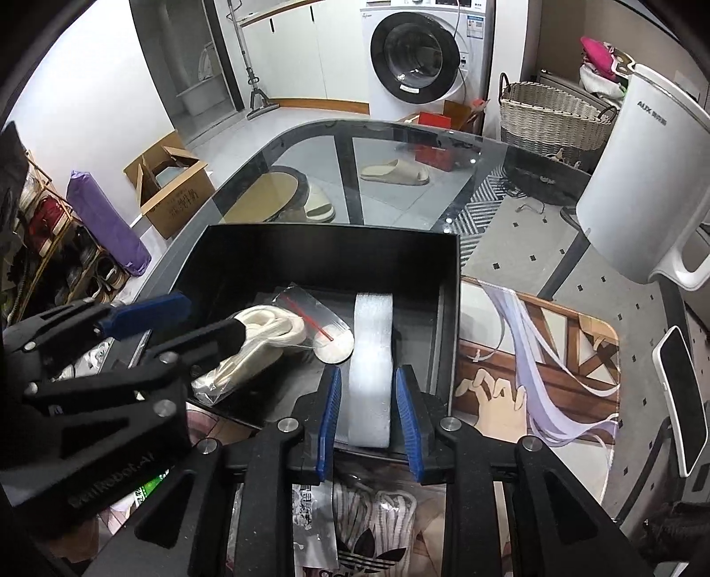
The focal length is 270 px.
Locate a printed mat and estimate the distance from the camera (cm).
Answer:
(532, 377), 16.8 cm

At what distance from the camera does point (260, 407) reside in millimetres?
172

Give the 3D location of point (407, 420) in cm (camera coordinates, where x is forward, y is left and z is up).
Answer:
(8.7, -1.4, -3.9)

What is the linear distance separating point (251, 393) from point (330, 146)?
0.430 meters

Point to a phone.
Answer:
(679, 394)

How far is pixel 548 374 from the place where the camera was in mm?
167

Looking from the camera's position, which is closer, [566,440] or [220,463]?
[220,463]

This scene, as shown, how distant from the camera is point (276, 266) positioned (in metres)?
0.202

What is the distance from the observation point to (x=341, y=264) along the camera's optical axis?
0.604ft

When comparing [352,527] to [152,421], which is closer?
[152,421]

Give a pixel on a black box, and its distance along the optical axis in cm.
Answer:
[333, 228], 15.4 cm

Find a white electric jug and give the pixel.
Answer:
(639, 177)

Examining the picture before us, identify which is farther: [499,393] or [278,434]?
[499,393]

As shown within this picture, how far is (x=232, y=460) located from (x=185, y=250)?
1.068 ft

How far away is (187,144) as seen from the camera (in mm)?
1456

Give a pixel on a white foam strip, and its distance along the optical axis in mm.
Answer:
[370, 377], 146 mm

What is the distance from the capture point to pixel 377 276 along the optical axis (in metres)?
0.188

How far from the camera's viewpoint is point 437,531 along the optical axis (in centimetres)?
12.5

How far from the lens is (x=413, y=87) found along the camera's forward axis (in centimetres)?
91.0

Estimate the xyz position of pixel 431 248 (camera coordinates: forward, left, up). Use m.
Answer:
(0.152, -0.036, 0.034)

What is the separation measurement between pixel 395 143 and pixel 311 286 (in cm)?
32.1

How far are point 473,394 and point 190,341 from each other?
0.554ft

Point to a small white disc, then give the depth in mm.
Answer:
(335, 350), 187 mm
